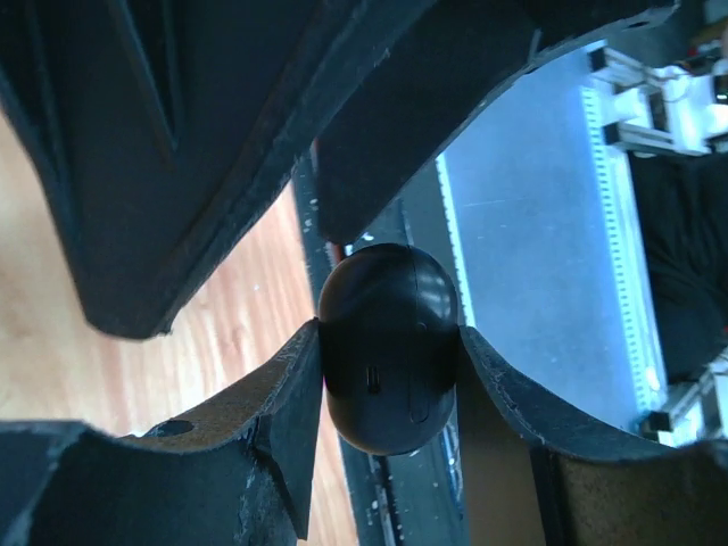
Tell me the distance from the viewpoint to the spot at [668, 123]. Round it.

From where the picture was taken, the spot at [668, 123] is about 84 centimetres away.

Tell me the distance from the viewpoint to the spot at [530, 230]. Round it.

From where the picture was taken, the spot at [530, 230] is about 53 centimetres away.

Tell me the distance from the viewpoint to the spot at [606, 243]. Round it.

From where the picture was taken, the spot at [606, 243] is about 66 centimetres away.

Tell me the distance from the viewpoint to the spot at [356, 143]. Round it.

From where the picture was taken, the spot at [356, 143] is about 15 centimetres away.

